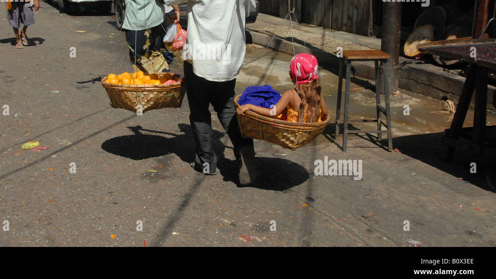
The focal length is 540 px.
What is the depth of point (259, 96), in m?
4.12
